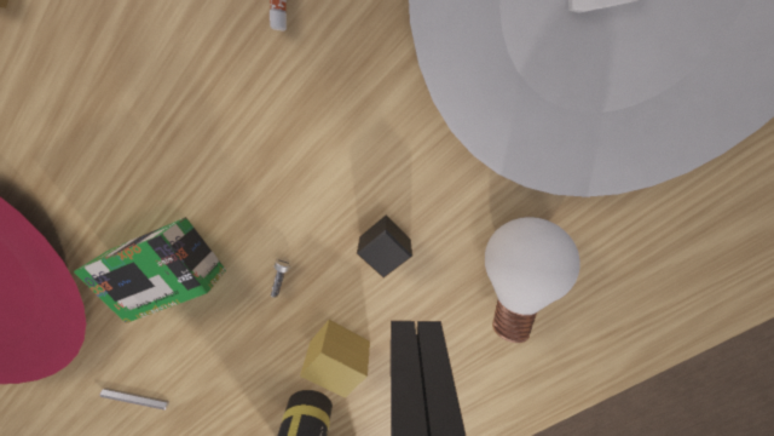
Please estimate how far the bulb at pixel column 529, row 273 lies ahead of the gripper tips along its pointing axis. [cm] Approx. 6.5cm
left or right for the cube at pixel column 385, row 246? Left
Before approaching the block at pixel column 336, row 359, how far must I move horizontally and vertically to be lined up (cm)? 4.6cm to the left and 11.0cm down
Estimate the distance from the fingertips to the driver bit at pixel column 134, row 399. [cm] Approx. 33.2cm
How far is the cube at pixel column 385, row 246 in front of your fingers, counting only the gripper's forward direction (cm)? Approx. 9.1cm
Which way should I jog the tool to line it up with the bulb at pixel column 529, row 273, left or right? Right
